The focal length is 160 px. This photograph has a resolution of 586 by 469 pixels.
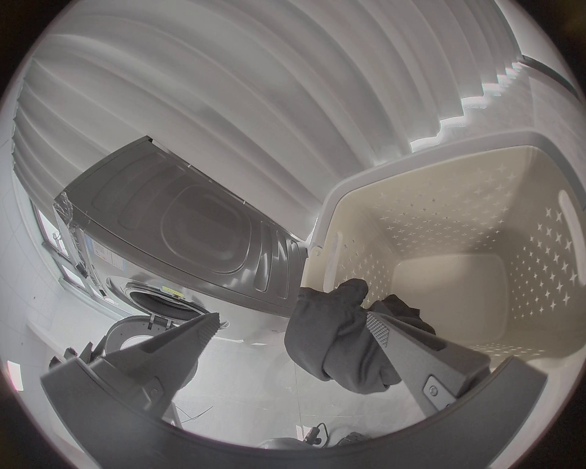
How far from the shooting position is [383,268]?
1.250 ft

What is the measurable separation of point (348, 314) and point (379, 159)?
2.191 ft

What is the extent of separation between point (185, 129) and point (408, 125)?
843 millimetres

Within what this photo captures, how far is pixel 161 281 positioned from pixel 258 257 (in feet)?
0.943

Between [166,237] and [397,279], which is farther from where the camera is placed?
[397,279]

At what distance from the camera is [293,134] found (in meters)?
0.523

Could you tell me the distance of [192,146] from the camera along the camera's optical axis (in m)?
0.456

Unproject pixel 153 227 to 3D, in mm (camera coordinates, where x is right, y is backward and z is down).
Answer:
(-317, -287, -14)

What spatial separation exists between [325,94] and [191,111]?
46.2 cm

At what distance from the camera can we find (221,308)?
37.0 cm

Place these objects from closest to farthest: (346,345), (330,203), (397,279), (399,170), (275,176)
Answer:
(346,345), (399,170), (330,203), (397,279), (275,176)

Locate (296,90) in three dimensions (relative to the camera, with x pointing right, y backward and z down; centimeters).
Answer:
(0.8, -38.4, -44.1)

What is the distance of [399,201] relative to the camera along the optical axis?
0.245 metres

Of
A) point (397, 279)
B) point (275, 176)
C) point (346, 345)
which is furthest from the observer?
point (275, 176)

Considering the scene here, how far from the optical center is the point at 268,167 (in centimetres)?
59.7

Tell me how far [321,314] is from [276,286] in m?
0.352

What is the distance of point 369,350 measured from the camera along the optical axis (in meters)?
0.116

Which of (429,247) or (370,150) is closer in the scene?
(429,247)

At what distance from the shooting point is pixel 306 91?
377 mm

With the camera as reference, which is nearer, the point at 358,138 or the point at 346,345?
the point at 346,345

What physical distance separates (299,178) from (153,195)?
47.5 centimetres

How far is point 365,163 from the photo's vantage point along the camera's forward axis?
0.558 m

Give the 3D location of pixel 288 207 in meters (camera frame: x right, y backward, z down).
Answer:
(-0.021, -0.700, -0.118)
